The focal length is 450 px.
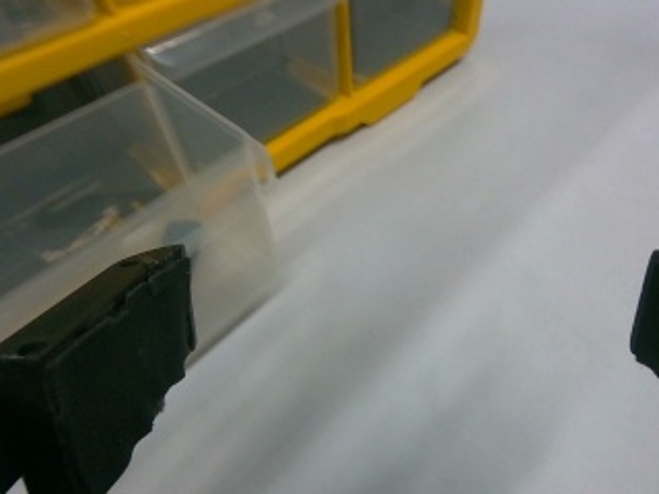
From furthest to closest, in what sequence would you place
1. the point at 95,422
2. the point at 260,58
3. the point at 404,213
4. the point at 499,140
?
the point at 499,140 > the point at 404,213 > the point at 260,58 > the point at 95,422

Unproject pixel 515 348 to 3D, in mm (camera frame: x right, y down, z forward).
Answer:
(89, 49, 206)

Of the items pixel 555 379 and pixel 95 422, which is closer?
pixel 95 422

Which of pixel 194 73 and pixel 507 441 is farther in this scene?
pixel 194 73

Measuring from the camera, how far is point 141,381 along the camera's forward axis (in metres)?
0.074

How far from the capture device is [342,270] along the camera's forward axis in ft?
0.791

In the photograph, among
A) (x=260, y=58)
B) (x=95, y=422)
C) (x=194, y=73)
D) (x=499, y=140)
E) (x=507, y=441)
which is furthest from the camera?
(x=499, y=140)

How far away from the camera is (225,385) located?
0.207m

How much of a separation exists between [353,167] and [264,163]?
0.133 metres

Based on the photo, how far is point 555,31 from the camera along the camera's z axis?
0.380 m

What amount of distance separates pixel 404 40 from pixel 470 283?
0.591ft

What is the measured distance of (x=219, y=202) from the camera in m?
0.161

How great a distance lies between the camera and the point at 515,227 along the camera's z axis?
25.0cm

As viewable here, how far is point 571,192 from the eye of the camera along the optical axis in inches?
10.38

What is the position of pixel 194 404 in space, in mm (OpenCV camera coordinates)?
(-59, 70, 203)

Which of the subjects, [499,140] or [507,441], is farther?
[499,140]

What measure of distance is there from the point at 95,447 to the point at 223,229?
0.372ft

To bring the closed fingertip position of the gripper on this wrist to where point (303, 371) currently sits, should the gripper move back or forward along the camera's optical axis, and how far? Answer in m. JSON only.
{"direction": "forward", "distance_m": 0.096}

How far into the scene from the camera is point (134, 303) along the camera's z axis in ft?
0.241

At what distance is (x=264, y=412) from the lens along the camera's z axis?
19.8cm

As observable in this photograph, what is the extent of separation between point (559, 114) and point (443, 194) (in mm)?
123

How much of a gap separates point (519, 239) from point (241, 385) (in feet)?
0.544

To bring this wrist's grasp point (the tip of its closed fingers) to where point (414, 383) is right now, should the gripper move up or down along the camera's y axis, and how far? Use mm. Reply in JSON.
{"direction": "down", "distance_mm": 54}

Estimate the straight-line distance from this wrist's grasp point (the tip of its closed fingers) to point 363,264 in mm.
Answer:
131

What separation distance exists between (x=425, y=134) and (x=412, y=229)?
0.086m

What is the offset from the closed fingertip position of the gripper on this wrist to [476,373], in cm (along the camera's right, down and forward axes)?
(4.8, 5.1, 8.8)

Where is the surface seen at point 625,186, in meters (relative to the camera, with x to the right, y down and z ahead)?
(0.186, -0.038, 0.263)
